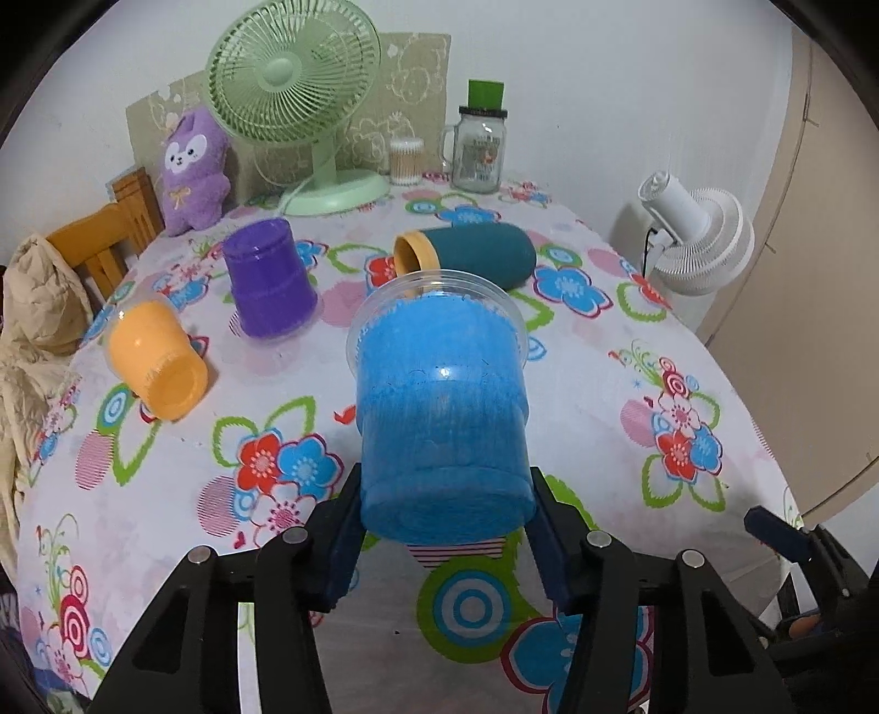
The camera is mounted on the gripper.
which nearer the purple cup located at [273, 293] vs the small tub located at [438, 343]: The small tub
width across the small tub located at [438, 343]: 5.5 centimeters
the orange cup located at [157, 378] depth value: 15.7 centimeters
